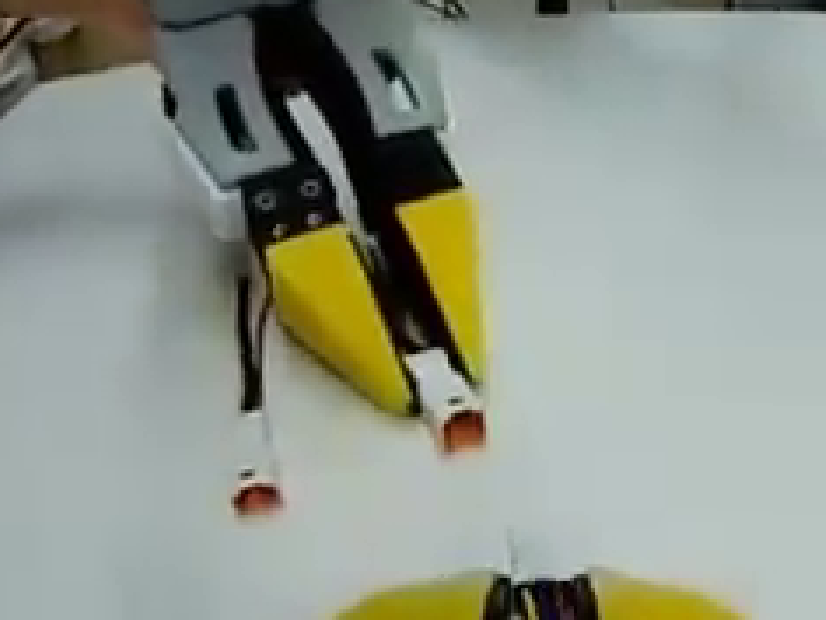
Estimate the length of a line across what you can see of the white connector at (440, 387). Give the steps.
Actual size: about 2.7 cm
Endpoints: (421, 350), (470, 447)
Size in pixels = sqrt((470 - 421)^2 + (447 - 350)^2) = 109 px
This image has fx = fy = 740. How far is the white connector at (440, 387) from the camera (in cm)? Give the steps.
Depth = focal length * actual size / size in pixels = 740 * 2.7 / 109 = 18.3 cm
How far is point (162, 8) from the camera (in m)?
0.19
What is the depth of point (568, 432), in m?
0.17
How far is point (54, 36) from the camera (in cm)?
68.5
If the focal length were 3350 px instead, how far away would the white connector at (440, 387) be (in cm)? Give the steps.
Depth = focal length * actual size / size in pixels = 3350 * 2.7 / 109 = 83.0 cm
